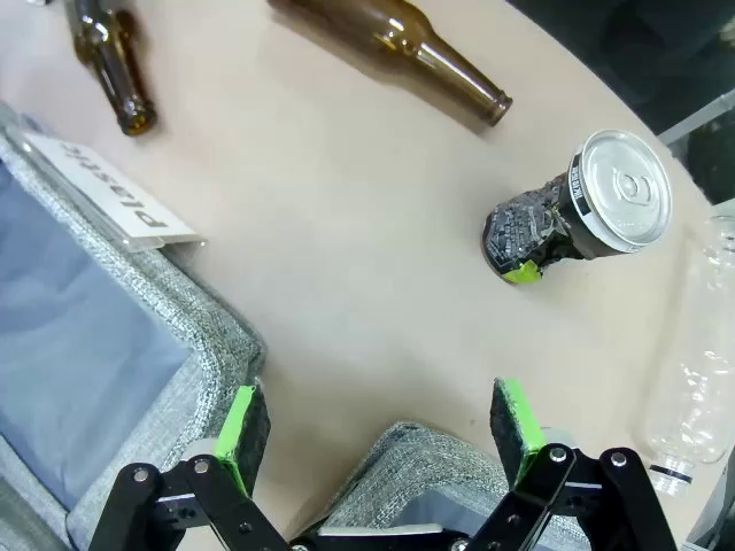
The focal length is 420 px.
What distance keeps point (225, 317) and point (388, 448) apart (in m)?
0.12

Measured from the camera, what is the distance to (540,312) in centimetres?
27.4

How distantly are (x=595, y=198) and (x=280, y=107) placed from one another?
21.0cm

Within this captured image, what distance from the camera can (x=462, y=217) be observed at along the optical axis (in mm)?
274

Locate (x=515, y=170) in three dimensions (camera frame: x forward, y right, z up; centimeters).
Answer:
(28.5, 10.7, 8.3)

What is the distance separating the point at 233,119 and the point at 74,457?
0.834ft

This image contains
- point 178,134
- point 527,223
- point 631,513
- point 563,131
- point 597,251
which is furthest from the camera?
point 563,131

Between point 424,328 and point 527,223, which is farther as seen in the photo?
point 424,328

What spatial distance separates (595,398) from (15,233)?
17.39 inches

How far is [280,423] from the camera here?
0.793 feet

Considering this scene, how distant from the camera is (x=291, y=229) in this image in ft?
0.84

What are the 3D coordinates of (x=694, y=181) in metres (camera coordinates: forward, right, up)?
(0.318, 0.326, 0.103)

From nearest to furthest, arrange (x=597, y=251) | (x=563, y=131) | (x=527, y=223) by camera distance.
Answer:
(x=597, y=251) → (x=527, y=223) → (x=563, y=131)

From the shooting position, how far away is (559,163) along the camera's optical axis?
0.29 m

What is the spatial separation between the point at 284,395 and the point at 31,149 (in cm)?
20.6

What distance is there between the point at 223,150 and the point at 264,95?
50mm

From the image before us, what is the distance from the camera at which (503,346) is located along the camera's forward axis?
26.8 centimetres

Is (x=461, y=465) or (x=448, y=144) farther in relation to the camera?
(x=448, y=144)

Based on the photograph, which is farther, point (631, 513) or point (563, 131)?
point (563, 131)

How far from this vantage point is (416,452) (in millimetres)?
229

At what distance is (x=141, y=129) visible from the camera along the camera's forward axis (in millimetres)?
226

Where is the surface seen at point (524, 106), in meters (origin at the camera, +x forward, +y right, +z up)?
(0.294, 0.123, 0.141)

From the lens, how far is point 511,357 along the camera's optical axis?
0.27 metres
